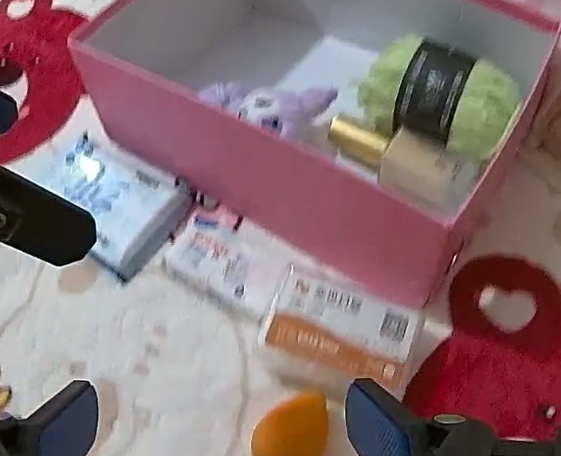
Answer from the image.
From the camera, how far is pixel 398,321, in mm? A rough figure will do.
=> 336mm.
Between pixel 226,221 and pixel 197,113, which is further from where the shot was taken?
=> Pixel 226,221.
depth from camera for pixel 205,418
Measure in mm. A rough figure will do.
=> 336mm.
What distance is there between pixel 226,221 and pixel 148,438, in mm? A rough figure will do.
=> 164mm.
